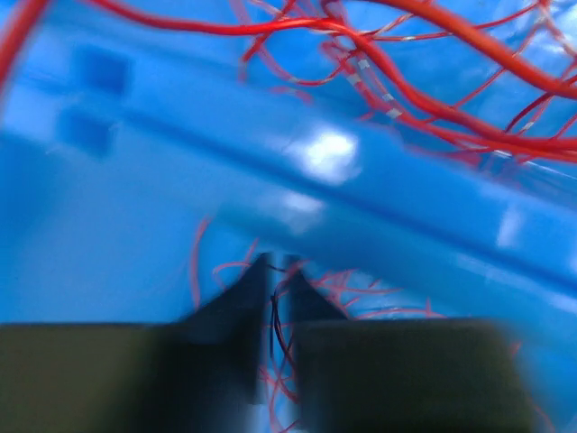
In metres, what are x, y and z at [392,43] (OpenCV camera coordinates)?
(0.040, -0.070, 0.138)

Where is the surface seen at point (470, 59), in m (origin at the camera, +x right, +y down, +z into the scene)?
(0.067, -0.061, 0.131)

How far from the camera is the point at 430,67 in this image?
0.136 metres

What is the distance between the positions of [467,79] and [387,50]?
0.106ft

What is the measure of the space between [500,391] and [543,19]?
141 mm

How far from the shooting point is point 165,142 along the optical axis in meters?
0.062

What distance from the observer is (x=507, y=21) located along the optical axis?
12.7 centimetres

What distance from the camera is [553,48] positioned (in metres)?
0.126

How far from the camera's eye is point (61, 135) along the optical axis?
69 mm

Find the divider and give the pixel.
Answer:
(361, 180)

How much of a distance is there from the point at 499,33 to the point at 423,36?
0.027 metres

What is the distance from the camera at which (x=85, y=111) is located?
0.220 feet

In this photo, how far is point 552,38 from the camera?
12.5 centimetres

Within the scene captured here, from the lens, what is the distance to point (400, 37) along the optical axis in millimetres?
137
